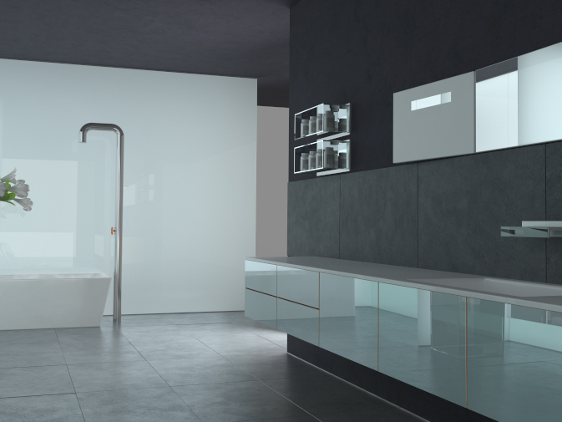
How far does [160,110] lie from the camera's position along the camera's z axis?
11.5 metres

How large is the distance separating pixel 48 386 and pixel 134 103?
5935 millimetres

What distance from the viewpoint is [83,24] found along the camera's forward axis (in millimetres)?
8931

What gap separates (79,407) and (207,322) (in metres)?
4.84

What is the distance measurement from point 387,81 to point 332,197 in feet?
4.55

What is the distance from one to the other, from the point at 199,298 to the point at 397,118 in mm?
6868

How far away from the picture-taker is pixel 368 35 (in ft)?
20.6

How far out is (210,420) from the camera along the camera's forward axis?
17.4 feet

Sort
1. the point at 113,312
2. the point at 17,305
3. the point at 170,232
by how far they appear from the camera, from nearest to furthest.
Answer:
the point at 17,305
the point at 113,312
the point at 170,232

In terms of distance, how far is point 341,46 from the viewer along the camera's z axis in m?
6.82

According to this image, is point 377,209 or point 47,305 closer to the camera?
point 377,209

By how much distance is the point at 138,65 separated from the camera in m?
11.2

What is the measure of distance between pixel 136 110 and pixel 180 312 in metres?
3.20

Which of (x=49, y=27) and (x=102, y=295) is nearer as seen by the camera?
(x=49, y=27)

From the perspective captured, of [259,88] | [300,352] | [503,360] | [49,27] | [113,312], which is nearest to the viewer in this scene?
[503,360]

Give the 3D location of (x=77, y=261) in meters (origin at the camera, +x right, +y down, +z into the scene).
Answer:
(-3.03, 0.76, 11.10)

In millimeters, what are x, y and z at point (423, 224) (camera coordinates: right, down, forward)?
(1035, 96, 5353)

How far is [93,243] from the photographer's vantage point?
36.7 ft

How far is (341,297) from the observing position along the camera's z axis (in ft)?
16.2

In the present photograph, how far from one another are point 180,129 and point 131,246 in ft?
6.48

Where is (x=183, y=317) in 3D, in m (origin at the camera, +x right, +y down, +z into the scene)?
(-1.46, 1.58, 11.12)

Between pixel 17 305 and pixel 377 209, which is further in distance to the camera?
pixel 17 305

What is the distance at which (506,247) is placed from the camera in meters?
4.43
